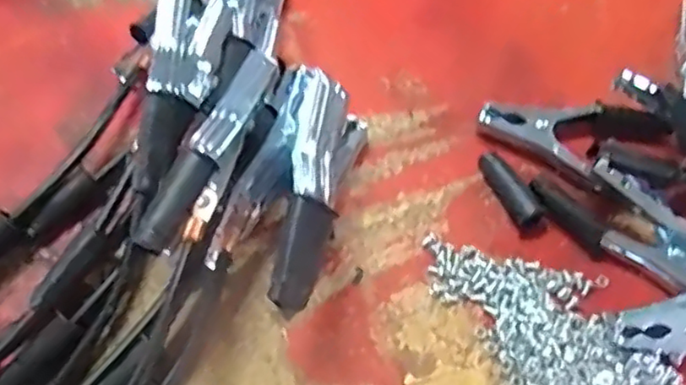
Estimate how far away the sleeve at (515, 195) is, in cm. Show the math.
Endpoints: (484, 152), (535, 225)
True size ~ 6.3 cm
Apparent size = sqrt((535 - 484)**2 + (225 - 152)**2) = 89 px
Focal length ~ 640 px
Depth = focal length * true size / apparent size = 640 * 6.3 / 89 = 45.3 cm
